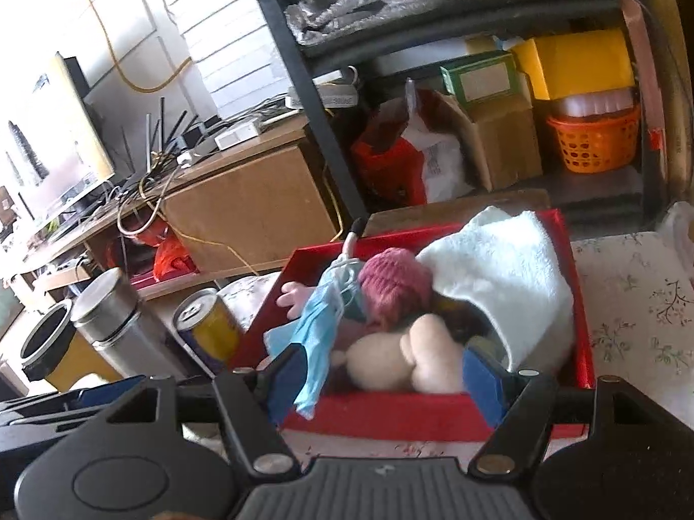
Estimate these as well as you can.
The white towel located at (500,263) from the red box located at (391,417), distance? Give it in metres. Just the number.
0.127
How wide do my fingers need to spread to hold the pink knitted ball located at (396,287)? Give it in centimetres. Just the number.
5.0
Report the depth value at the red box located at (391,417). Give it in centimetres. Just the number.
24.1
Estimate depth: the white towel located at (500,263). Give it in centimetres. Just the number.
24.6
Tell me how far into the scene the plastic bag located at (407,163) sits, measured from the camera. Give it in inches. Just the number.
27.3
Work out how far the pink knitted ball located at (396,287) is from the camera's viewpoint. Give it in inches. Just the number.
10.0
